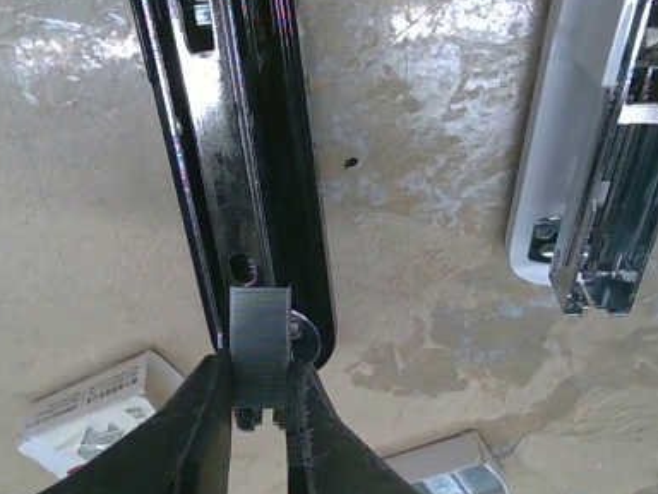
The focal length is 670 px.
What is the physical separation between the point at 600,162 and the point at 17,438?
0.21 meters

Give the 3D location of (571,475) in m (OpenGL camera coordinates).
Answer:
(0.087, -0.082, -0.242)

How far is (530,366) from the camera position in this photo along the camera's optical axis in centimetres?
20.8

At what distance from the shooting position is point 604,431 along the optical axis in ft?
0.74

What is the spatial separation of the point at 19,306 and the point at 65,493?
0.453 feet

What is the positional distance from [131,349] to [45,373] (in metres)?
0.03

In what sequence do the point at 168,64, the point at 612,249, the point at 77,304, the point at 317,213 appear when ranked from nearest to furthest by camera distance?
the point at 168,64, the point at 612,249, the point at 317,213, the point at 77,304

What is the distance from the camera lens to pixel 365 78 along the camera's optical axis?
0.15m

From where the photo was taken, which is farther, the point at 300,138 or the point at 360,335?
the point at 360,335

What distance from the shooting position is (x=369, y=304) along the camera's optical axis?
0.632ft

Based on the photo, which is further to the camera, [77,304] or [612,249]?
[77,304]

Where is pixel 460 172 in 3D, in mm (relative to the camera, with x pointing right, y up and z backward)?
(32, 18, -167)

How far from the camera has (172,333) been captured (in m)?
0.20

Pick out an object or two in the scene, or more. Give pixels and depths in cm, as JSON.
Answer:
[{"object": "black stapler", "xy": [227, 98], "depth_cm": 12.3}, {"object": "staples", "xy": [259, 321], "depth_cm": 13.8}]

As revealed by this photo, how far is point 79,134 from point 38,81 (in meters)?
0.01

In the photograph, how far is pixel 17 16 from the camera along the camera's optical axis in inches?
5.63

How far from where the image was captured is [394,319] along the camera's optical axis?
196mm

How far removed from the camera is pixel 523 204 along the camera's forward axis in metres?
0.16
